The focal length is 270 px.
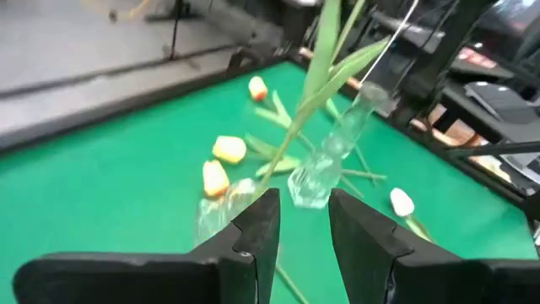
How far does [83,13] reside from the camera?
2.215 metres

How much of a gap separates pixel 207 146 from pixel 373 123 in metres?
0.457

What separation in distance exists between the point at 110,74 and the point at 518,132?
2159 millimetres

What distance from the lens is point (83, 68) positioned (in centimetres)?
174.7

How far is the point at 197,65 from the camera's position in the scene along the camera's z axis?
2.272m

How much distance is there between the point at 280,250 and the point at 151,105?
317 millimetres

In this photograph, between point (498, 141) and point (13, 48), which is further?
point (13, 48)

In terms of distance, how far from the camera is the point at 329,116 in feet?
2.154

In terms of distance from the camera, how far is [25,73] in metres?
1.549

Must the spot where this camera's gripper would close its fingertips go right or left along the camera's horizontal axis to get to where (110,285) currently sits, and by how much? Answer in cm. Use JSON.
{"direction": "left", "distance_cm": 3.1}

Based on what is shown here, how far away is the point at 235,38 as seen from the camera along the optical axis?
290.9 cm

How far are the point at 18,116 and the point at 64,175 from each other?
1.440 m

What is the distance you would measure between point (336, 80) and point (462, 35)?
551 mm

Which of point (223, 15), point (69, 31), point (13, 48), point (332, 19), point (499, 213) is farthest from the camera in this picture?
point (223, 15)

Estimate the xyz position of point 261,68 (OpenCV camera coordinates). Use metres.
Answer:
(-0.028, -0.224, 0.714)

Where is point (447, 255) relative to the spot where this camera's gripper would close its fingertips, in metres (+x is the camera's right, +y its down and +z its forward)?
(0.029, 0.003, -0.050)

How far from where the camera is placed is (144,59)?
2066mm

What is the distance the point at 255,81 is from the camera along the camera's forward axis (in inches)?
22.95

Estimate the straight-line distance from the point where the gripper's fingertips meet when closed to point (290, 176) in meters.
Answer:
0.329

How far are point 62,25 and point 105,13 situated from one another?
0.454 meters

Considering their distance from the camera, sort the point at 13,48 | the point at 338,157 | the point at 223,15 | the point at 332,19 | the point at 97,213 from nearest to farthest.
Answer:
the point at 332,19 → the point at 97,213 → the point at 338,157 → the point at 13,48 → the point at 223,15

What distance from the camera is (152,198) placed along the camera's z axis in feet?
1.118

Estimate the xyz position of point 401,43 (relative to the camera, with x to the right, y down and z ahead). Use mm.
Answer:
(529, -457, 1116)

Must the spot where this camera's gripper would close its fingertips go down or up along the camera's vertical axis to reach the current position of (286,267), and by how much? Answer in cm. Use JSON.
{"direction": "down", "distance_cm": 11.8}

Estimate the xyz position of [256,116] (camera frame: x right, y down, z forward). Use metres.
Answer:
(-0.031, -0.077, 0.550)

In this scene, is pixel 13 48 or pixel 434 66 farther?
pixel 13 48

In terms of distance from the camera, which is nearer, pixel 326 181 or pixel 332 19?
pixel 332 19
